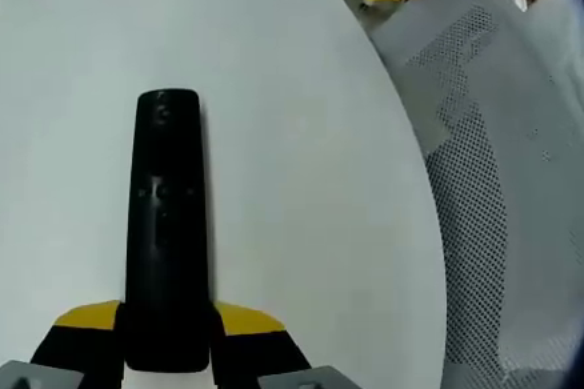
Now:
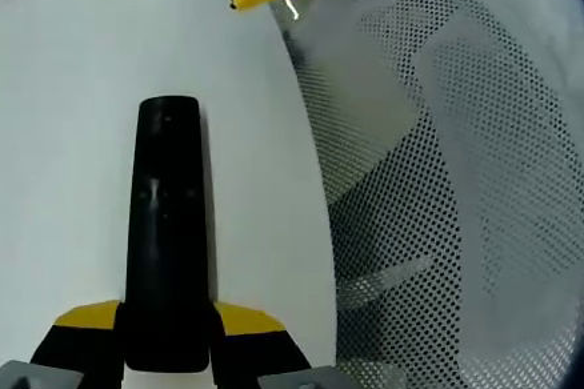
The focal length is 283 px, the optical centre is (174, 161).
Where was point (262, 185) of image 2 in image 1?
[390, 170]
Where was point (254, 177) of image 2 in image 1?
[384, 164]
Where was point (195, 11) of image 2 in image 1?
[287, 2]
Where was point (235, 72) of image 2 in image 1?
[345, 67]
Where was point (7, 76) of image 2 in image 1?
[102, 52]
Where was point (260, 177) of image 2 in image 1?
[388, 164]
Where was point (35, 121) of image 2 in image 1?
hidden
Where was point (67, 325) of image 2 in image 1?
on the gripper
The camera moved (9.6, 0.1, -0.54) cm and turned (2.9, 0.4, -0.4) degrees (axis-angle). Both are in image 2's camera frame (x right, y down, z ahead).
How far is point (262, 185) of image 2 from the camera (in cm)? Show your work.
Match in image 1: (390, 170)
Lens distortion: too large to triangulate
Depth by eye ≈ 15.8 cm
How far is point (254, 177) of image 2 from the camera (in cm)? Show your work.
Match in image 1: (384, 164)
Lens distortion: too large to triangulate
Depth by eye ≈ 16.1 cm
